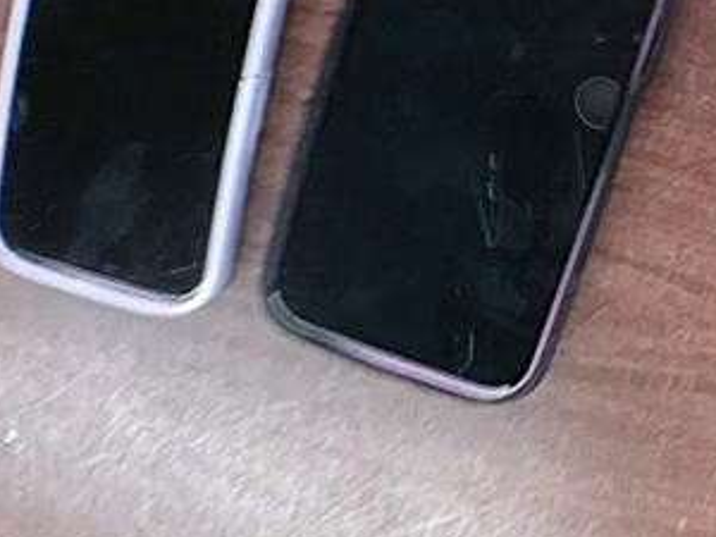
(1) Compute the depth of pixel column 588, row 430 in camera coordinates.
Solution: About 20.6 cm
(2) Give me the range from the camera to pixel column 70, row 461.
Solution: About 23.7 cm
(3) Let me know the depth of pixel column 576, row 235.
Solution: About 18.7 cm
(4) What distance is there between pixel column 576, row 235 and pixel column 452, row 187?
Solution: About 3.2 cm
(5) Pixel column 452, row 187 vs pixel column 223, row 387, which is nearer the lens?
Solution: Pixel column 452, row 187
